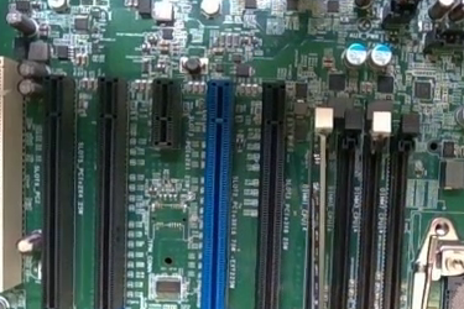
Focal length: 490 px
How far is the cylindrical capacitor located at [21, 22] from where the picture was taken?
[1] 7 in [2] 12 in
[1]

